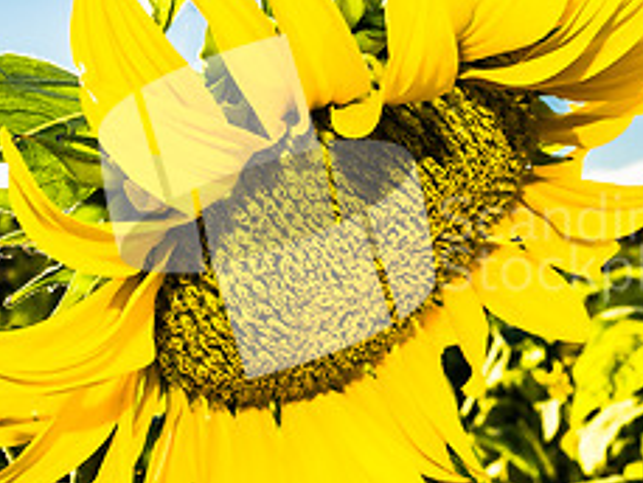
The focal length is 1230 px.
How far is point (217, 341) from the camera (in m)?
0.38
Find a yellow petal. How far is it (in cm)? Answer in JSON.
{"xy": [35, 346], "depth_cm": 33.2}
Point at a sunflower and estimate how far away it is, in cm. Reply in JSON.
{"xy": [315, 217], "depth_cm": 37.6}
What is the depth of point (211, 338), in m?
0.38
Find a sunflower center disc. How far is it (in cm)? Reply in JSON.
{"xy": [276, 214], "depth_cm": 37.0}
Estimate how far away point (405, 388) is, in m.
0.43
